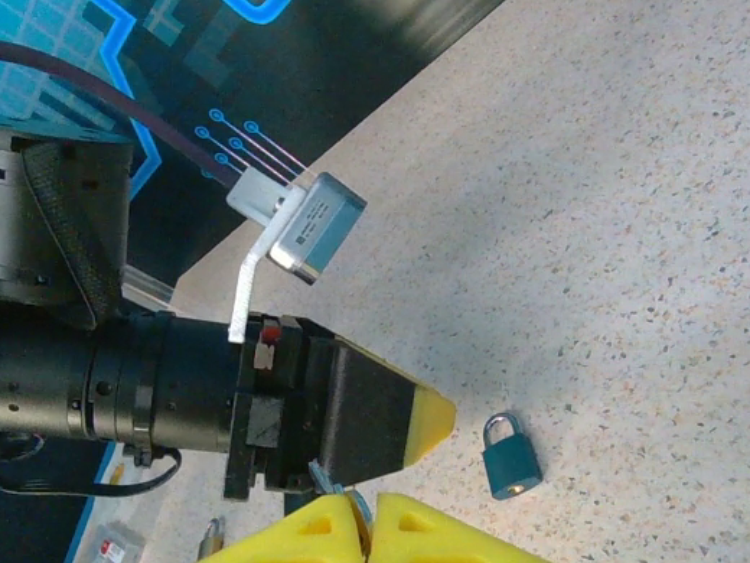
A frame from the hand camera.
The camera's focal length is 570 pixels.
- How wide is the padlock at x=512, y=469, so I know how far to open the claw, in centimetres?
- Approx. 2.5 cm.
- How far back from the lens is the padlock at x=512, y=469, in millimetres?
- Approx. 266 mm.
